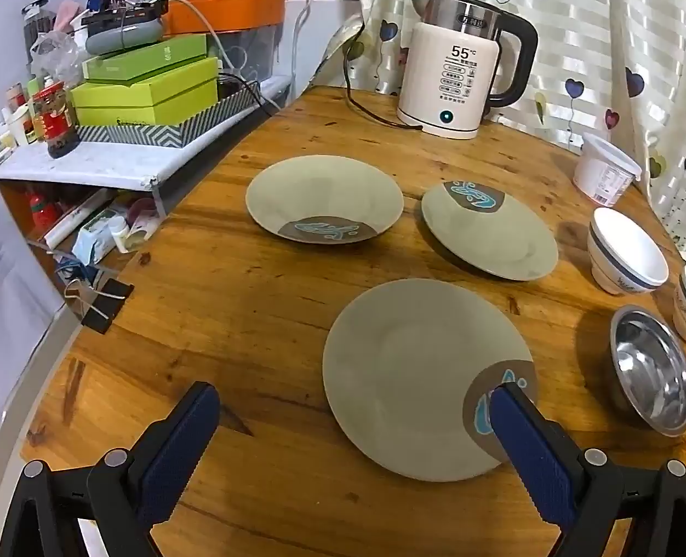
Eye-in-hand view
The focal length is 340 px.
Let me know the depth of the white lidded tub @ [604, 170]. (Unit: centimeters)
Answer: 38.1 cm
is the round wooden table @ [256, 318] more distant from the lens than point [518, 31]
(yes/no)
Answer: no
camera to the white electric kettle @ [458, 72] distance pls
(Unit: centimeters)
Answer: 40.7 cm
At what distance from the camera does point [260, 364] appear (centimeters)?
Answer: 21.4 cm
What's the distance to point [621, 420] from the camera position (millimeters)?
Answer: 190 mm
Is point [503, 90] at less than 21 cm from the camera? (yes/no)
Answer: no
